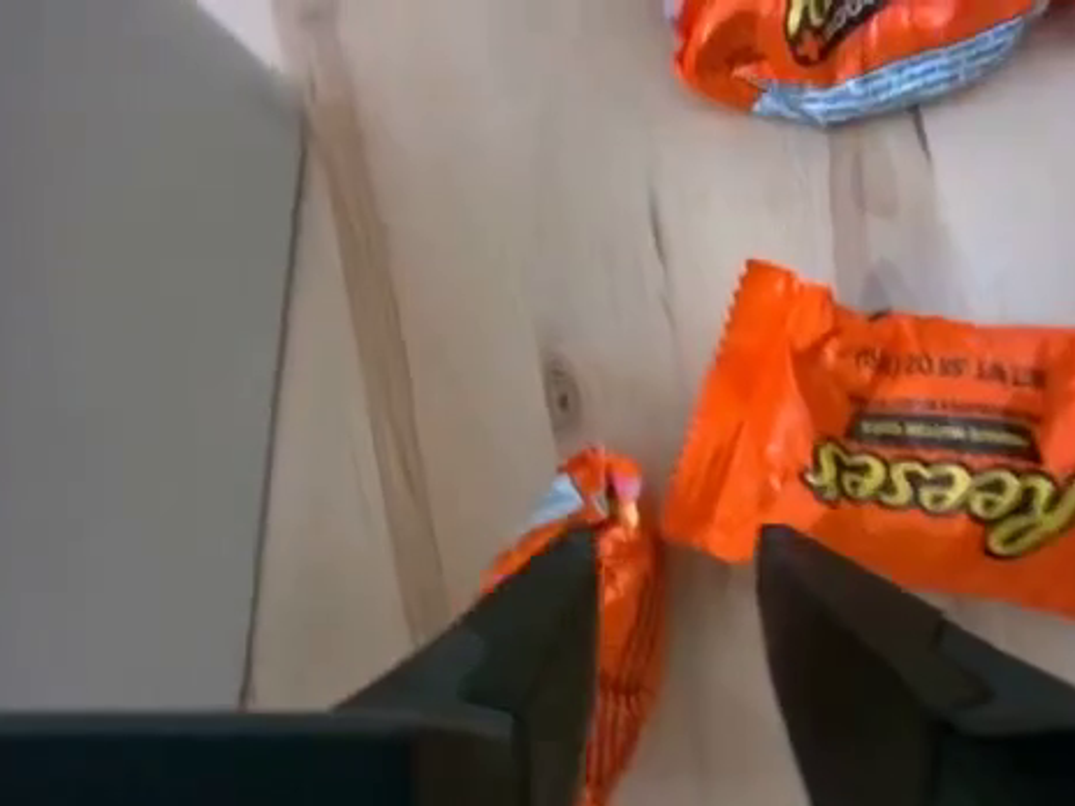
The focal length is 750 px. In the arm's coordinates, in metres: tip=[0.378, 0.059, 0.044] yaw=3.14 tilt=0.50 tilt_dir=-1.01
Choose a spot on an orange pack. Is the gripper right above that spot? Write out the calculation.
Orange pack: at (941, 441)
Going straight down, the gripper lands at: (707, 540)
Error right in the image ≈ 0.040 m
Error up in the image ≈ 0.017 m
Image right, in the arm's axes = (cos(yaw), sin(yaw)) = (cos(3.14), sin(3.14)) = (-1.000, 0.002)
Image up, in the arm's axes = (-sin(yaw), cos(yaw)) = (-0.002, -1.000)
Move = error right * image right + error up * image up = 0.040 * (-1.000, 0.002) + 0.017 * (-0.002, -1.000) = (-0.040, -0.017) m
Goal = tip + move = (0.378, 0.059) + (-0.040, -0.017) = (0.338, 0.042) m
Length of the move = sqrt((-0.040)^2 + (-0.017)^2) = 0.043 m
Lined up (within 0.02 m)? 0.043 >= 0.02, so no
